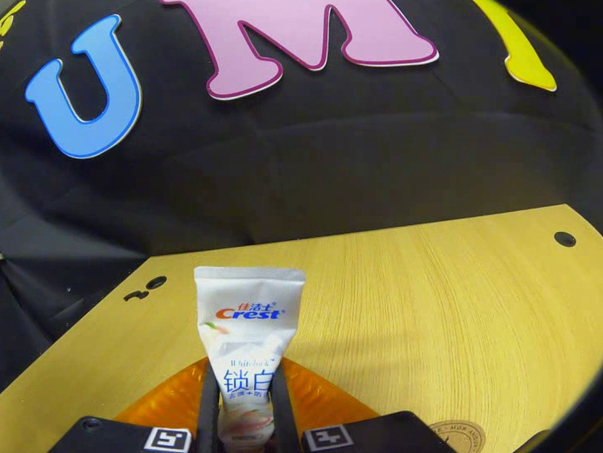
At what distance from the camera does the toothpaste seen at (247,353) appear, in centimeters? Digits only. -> 11
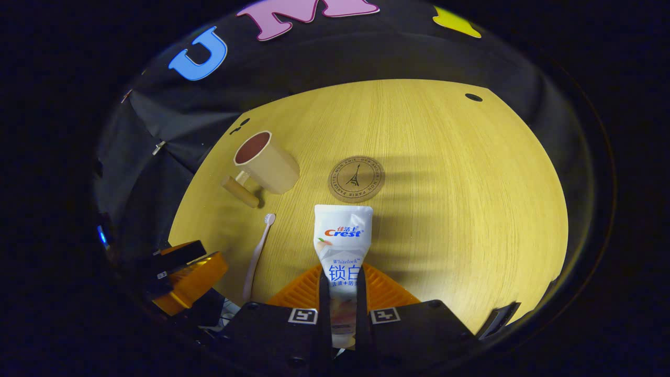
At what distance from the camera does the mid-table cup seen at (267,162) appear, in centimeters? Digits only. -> 24
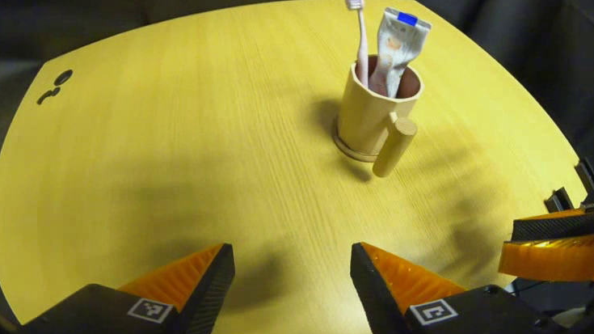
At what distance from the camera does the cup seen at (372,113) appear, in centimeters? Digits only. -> 25
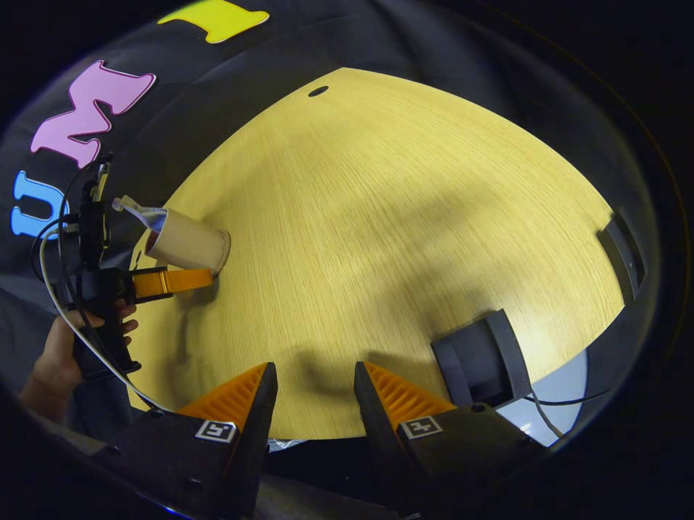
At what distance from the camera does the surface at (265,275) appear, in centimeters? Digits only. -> 26
